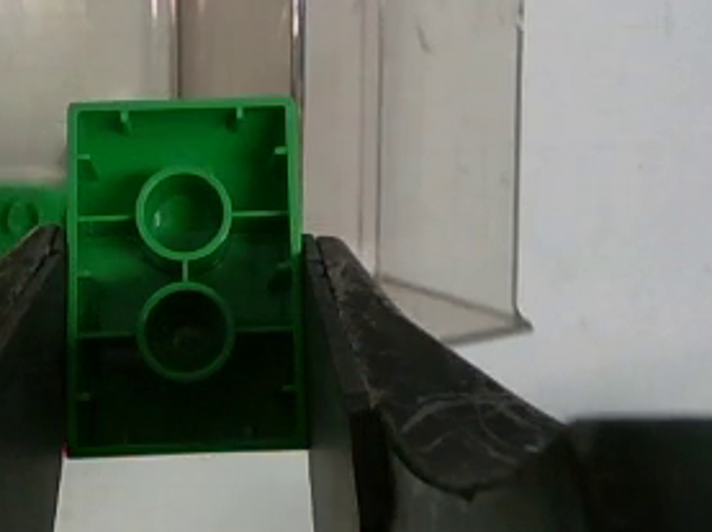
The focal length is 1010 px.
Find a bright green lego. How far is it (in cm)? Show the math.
Location: (186, 209)
Edges: (179, 100), (187, 449)
Apparent size = sqrt((187 - 179)^2 + (449 - 100)^2) = 349 px
Actual size ≈ 4.9 cm
Depth = focal length * actual size / apparent size = 1010 * 4.9 / 349 = 14.2 cm
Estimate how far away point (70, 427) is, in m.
0.13
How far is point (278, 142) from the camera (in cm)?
14.7
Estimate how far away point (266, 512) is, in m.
0.33
